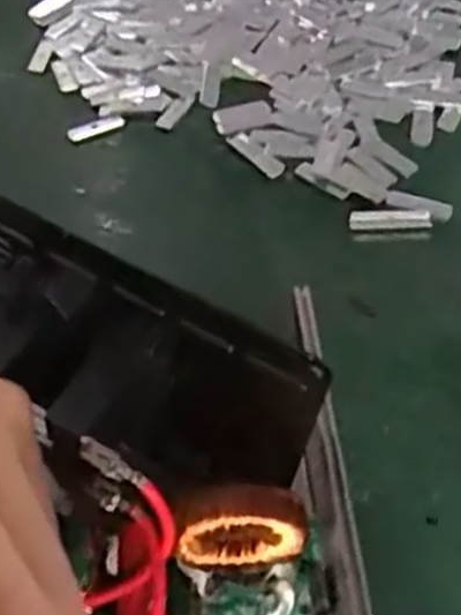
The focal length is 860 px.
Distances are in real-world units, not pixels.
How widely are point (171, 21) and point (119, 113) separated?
77mm

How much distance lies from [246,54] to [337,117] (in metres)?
0.060

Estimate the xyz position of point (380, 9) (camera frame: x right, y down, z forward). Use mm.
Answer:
(72, -144, 408)

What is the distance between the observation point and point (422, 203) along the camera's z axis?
0.334 metres

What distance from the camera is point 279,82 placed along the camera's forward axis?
0.385 m

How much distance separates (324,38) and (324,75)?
0.100ft

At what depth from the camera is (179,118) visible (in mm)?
376

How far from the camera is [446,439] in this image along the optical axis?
0.898ft

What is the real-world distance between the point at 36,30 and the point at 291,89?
13.4cm

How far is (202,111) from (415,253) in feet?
0.385

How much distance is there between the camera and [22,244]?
21.1 cm

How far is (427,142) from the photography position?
1.172 feet

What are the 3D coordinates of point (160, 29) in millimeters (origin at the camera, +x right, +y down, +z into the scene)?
(-34, -135, 408)

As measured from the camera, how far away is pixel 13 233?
0.209 meters

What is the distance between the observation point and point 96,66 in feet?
1.297

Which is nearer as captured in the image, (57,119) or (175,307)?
(175,307)

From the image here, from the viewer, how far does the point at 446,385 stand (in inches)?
11.13

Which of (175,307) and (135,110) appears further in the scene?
(135,110)

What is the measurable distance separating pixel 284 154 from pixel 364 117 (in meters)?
0.041

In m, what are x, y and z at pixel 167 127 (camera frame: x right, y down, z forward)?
(-0.028, -0.079, 0.371)
